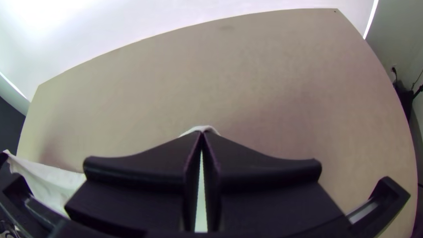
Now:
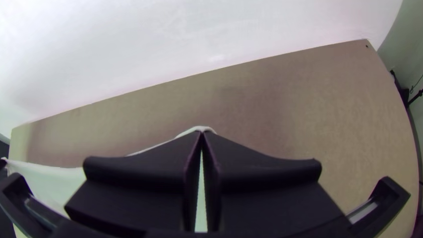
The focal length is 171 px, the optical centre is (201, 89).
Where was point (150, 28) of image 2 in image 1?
out of view
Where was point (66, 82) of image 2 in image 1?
[113, 27]
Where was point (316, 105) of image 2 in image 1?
[284, 35]
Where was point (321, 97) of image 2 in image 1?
[288, 32]
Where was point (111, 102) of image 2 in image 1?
[147, 40]
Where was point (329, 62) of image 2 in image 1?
[298, 16]
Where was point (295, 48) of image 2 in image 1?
[274, 10]
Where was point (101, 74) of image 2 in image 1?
[143, 22]
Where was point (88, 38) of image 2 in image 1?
out of view
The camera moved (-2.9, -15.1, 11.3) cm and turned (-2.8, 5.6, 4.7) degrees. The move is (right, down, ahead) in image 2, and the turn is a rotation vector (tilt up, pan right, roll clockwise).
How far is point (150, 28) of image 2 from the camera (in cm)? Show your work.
In image 1: out of view, so can't triangulate
Estimated depth ~ 20.8 cm
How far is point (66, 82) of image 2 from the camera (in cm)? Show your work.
In image 1: (113, 27)
Lens distortion: too large to triangulate
Estimated depth ~ 25.2 cm
